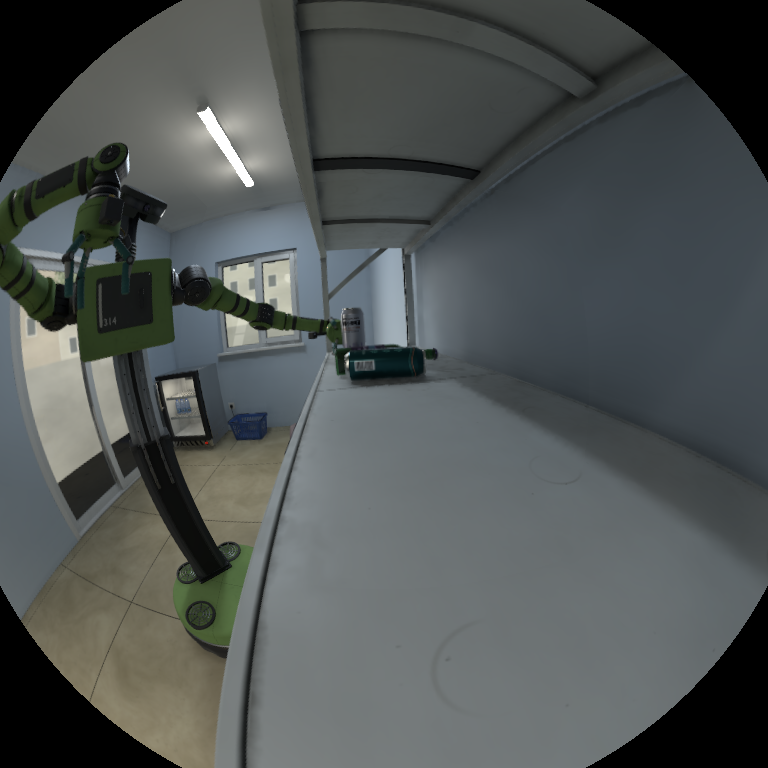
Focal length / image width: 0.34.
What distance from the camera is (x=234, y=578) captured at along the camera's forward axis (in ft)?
2.397

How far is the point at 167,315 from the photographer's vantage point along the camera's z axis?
1.580 feet

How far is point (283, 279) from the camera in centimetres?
420.5

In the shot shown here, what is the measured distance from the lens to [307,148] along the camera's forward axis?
29.6 centimetres

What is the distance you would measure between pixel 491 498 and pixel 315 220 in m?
0.772

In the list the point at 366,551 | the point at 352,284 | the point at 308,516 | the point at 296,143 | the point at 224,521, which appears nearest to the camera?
the point at 366,551

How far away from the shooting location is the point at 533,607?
0.075m

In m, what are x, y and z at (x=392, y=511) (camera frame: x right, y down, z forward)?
(0.006, 0.086, 0.162)

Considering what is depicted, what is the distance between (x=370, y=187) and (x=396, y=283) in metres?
1.097

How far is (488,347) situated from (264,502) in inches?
68.73

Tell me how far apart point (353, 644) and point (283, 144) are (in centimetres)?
247.8

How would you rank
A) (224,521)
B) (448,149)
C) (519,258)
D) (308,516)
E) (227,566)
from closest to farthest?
(308,516) < (448,149) < (519,258) < (227,566) < (224,521)

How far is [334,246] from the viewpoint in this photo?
1.005 metres

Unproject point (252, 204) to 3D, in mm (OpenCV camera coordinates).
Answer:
(-1505, -2054, 2232)

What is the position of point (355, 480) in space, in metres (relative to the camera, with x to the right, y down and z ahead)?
(-0.023, 0.078, 0.202)

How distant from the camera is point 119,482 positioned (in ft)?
4.489

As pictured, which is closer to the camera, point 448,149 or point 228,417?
point 448,149

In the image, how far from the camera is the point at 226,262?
99.85 inches

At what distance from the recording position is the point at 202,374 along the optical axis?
231.8cm

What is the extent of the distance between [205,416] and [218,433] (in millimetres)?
336

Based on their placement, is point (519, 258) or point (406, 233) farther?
point (406, 233)

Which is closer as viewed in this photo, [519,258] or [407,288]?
[519,258]

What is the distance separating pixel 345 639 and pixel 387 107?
55.2cm
